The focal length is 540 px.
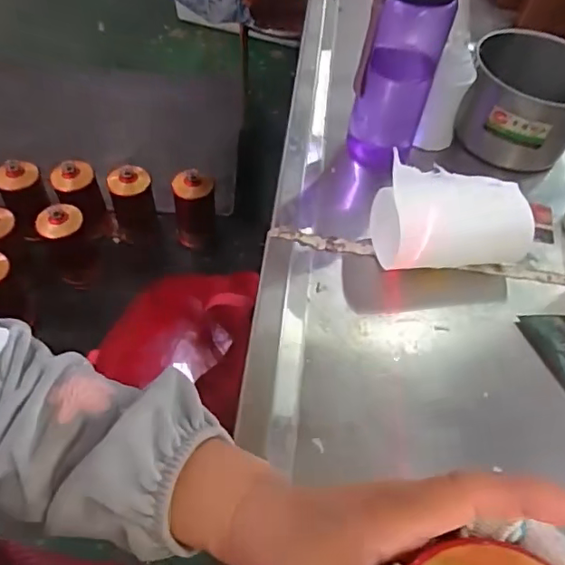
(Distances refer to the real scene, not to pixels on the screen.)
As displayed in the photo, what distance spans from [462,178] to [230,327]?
1.580 ft

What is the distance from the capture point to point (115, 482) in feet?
0.865

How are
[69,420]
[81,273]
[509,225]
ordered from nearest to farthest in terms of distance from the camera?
[69,420]
[509,225]
[81,273]

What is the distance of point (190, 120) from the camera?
1.822m

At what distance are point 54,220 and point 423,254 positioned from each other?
0.812 m

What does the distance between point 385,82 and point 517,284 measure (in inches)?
9.01

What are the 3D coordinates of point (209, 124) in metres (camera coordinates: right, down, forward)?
(-0.239, -0.520, 1.806)

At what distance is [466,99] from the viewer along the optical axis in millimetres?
614

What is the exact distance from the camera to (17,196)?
1.150m

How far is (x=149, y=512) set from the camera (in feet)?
0.874

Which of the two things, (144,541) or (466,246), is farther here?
(466,246)

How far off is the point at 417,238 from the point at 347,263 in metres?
0.074

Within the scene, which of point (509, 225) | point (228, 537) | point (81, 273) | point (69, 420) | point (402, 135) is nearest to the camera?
point (228, 537)

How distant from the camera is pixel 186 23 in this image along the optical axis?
2.031 metres

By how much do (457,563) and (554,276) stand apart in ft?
1.289

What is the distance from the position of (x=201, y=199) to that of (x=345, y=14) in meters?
0.477

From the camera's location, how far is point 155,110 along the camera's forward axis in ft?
6.061

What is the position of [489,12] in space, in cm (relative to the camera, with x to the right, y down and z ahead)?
(33.8, -44.0, 88.8)

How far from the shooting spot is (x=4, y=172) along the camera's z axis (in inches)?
44.68

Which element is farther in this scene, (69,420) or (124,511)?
(69,420)

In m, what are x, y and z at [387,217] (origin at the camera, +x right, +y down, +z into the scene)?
(0.098, -0.060, 0.506)

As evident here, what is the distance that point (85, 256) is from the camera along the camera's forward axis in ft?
4.036
